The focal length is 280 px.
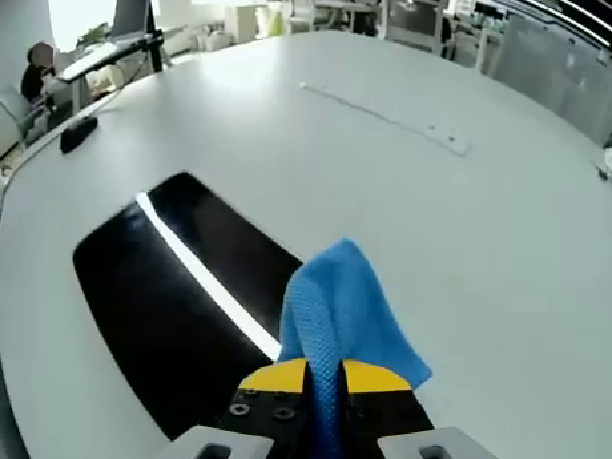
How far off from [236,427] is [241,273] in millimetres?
145

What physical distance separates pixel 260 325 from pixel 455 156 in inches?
12.25

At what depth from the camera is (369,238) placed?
23.0 centimetres

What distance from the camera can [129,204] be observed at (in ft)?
0.838

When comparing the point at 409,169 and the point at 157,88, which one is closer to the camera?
the point at 409,169

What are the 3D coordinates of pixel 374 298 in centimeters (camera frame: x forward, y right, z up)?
(13.4, 3.4, -3.4)

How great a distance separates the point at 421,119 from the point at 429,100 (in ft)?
0.330

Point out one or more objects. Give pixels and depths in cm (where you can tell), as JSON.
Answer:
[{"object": "white table", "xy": [427, 201], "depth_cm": 26.2}, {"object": "dark mirror", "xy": [168, 282]}, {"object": "blue cloth", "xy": [339, 323], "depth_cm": 12.0}]

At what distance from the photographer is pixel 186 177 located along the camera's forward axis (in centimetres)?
27.8

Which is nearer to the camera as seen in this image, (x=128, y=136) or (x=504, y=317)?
(x=504, y=317)

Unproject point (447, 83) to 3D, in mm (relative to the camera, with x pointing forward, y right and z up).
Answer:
(539, 331, 349)

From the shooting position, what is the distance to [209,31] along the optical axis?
12.079 feet

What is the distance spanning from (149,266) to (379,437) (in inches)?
8.28

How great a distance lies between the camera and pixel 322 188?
271mm

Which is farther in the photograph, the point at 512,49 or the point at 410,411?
the point at 512,49

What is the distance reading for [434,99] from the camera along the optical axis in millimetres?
451

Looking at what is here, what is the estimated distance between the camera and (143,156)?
1.045 feet

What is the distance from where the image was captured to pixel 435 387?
14.9 centimetres
